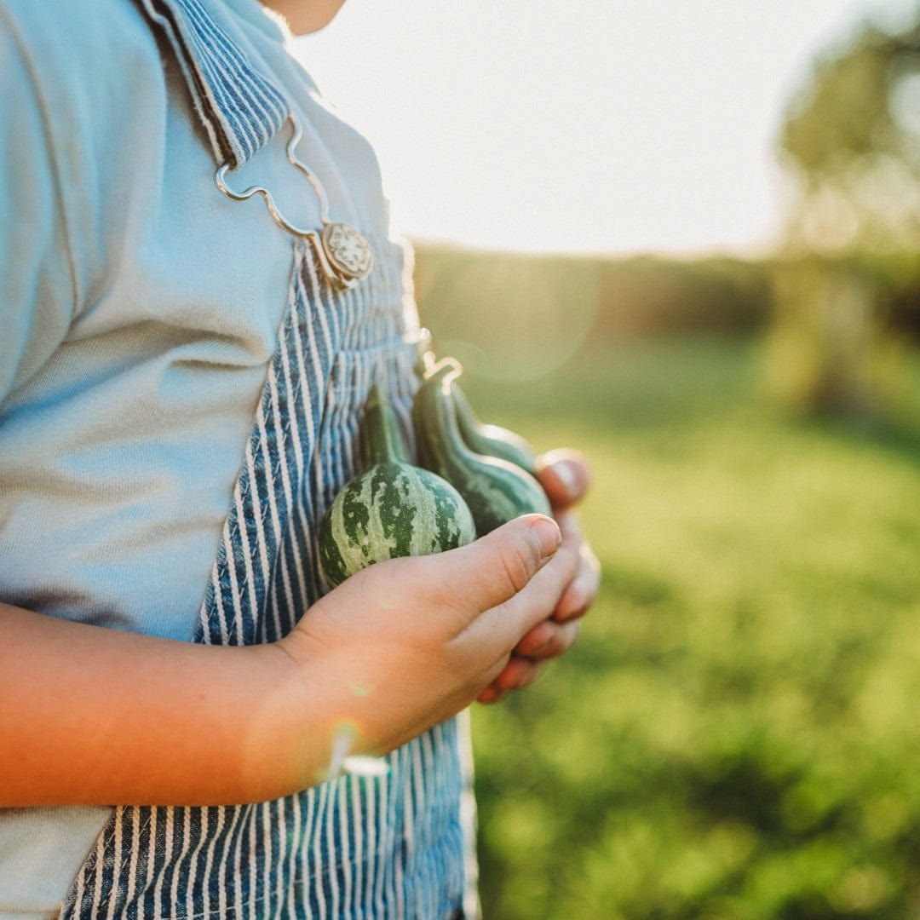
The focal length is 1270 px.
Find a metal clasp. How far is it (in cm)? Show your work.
Pixel: (330, 237)
Edge pixels: (227, 163), (365, 277)
Size in pixels = sqrt((365 - 227)^2 + (277 - 163)^2) = 179 px
Physical size: about 6.1 cm
Distance = focal length * physical size / size in pixels = 1270 * 6.1 / 179 = 43.3 cm
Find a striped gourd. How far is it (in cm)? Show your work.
Pixel: (389, 504)
Edge pixels: (376, 561), (386, 398)
Size in pixels = sqrt((386 - 376)^2 + (561 - 398)^2) = 163 px
Physical size: about 6.0 cm
Distance = focal length * physical size / size in pixels = 1270 * 6.0 / 163 = 46.7 cm
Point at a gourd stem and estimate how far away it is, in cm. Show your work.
Pixel: (380, 432)
Edge pixels: (375, 383), (384, 462)
Size in pixels = sqrt((384 - 375)^2 + (462 - 383)^2) = 80 px
Physical size: about 3.0 cm
Distance = focal length * physical size / size in pixels = 1270 * 3.0 / 80 = 47.6 cm
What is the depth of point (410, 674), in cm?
40.1
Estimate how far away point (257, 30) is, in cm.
44.4
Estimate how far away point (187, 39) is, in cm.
38.4
